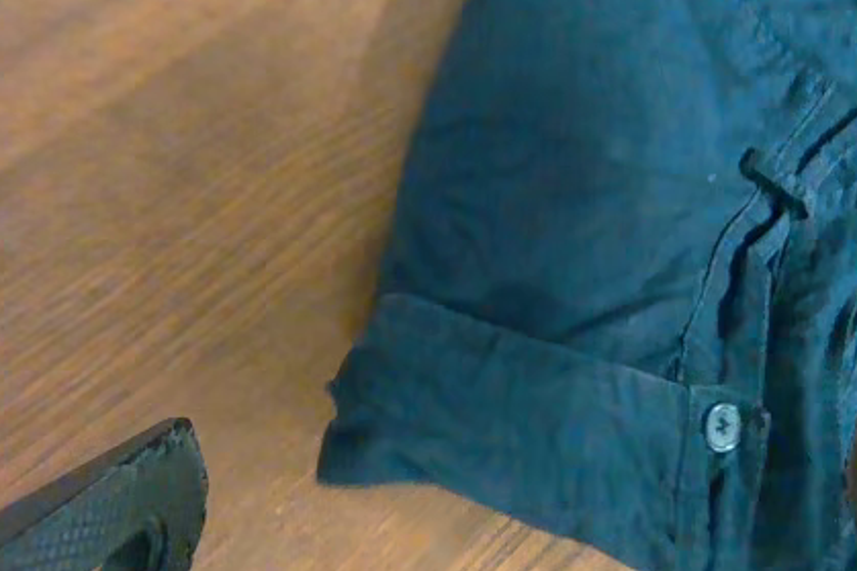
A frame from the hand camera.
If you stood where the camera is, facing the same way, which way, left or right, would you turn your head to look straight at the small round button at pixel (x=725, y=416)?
right
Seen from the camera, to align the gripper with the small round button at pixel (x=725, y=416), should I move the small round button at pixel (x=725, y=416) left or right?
left
